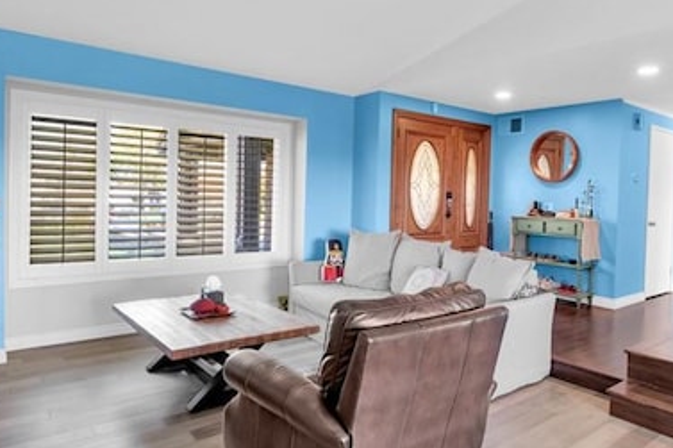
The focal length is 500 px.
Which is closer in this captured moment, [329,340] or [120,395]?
[329,340]

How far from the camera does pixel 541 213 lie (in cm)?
576

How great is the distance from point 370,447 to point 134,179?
3689mm

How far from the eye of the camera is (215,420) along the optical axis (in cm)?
300

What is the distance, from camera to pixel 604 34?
3.23m

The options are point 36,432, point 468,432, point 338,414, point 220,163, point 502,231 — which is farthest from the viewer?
point 502,231

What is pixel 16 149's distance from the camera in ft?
13.8

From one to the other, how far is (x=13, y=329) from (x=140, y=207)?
1.29m

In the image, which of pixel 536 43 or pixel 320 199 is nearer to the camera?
pixel 536 43

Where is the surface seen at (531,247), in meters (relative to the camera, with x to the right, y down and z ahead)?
(2.43, 0.29, 5.93)

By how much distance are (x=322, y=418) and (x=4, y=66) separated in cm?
367

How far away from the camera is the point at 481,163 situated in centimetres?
641

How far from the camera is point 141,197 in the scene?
185 inches

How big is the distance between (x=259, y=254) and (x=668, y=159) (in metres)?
5.06

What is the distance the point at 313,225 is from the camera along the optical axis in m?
5.45

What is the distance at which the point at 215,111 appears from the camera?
4956 millimetres

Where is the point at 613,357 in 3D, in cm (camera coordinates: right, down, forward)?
(207, 100, 352)

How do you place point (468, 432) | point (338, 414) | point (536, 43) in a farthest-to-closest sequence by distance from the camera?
point (536, 43), point (468, 432), point (338, 414)

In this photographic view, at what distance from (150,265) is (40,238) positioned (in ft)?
2.80

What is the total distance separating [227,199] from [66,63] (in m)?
1.75

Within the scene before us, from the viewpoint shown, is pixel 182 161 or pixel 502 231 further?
pixel 502 231

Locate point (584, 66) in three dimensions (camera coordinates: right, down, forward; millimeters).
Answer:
(2106, -1330, 3931)

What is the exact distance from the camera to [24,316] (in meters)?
4.30
